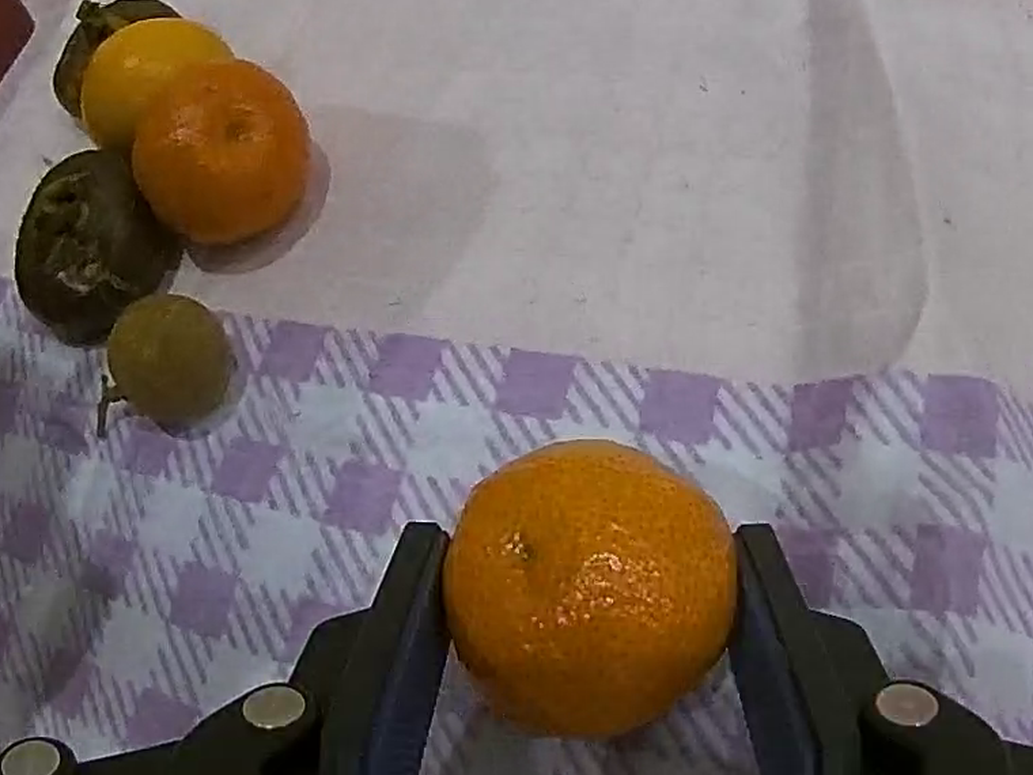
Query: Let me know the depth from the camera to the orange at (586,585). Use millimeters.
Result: about 94 millimeters
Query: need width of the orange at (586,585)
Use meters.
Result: about 0.037 meters
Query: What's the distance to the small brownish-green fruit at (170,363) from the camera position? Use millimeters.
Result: about 139 millimeters
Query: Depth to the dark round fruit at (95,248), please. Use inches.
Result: about 6.1 inches
